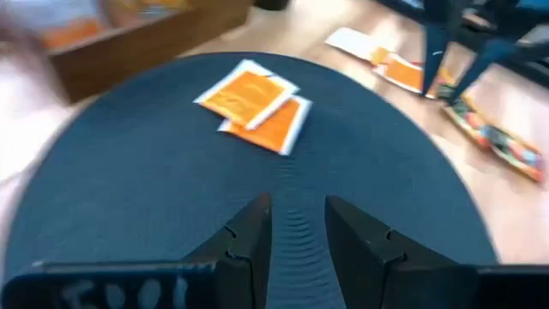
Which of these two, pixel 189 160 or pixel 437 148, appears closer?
pixel 189 160

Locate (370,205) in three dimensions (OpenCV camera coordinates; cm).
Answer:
(8.2, 4.3, 24.4)

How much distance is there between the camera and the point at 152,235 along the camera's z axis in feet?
0.618

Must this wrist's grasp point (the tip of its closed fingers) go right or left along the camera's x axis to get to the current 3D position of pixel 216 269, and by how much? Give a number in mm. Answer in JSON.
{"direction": "left", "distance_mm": 18}

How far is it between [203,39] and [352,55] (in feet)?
0.660

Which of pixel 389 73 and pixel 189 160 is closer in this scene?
pixel 189 160

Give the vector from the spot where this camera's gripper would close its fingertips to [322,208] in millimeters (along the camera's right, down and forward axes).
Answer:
(28, 23, 122)

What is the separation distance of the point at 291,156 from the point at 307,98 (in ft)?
0.274

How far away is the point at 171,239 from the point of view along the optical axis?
190mm

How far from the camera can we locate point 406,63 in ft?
1.308

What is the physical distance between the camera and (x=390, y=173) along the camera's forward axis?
271 mm

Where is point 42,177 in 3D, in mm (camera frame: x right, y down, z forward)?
(-165, 14, 194)

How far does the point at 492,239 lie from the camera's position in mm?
256

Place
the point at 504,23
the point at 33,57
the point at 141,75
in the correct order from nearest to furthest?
the point at 504,23, the point at 33,57, the point at 141,75

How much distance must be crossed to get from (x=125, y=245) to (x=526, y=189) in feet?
1.313

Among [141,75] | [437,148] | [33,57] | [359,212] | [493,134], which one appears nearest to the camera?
[359,212]

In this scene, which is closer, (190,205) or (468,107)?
(190,205)

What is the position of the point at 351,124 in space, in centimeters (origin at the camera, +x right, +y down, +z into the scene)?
(8.0, -3.5, 29.8)

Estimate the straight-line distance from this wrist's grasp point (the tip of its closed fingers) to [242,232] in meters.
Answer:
0.041

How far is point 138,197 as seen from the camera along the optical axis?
201 mm

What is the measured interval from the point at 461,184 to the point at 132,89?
339mm

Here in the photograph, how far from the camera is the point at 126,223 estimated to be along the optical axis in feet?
0.620

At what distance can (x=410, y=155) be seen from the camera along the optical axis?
0.955 ft

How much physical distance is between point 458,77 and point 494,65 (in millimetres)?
121

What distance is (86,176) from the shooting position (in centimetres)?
20.1

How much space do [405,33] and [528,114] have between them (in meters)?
0.221

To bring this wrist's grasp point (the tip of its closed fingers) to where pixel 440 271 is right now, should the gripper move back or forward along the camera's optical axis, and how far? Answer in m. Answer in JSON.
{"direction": "back", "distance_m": 0.065}
